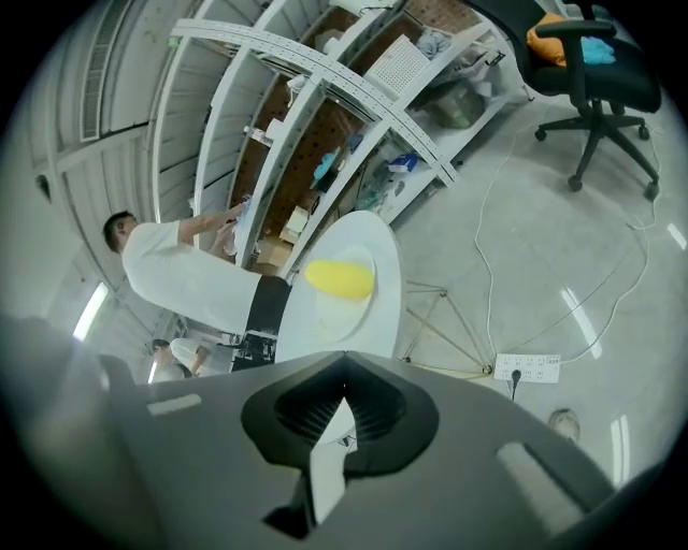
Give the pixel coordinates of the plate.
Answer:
[347,306]

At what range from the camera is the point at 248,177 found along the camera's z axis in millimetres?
1300

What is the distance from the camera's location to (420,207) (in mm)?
1058

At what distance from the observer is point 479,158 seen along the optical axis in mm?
721

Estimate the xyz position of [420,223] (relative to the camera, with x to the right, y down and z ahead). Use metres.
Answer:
(0.502, -0.326, 1.012)

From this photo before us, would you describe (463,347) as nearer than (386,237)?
No

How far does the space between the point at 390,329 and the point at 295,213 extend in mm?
1158

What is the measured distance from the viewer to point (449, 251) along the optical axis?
30.45 inches

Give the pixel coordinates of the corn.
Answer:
[340, 277]

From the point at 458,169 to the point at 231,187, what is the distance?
1.93 meters

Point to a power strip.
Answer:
(528, 367)

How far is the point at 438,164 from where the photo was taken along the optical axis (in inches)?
31.45

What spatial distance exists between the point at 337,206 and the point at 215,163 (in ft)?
3.60

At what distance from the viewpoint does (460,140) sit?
0.69 meters

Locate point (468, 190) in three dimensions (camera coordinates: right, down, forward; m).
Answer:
(0.718, -0.482, 0.764)

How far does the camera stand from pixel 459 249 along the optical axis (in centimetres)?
72.7

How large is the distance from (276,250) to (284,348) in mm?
1036

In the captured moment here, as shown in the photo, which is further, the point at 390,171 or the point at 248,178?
the point at 248,178

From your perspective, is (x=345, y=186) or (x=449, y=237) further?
(x=345, y=186)

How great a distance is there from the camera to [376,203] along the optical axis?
1168 mm
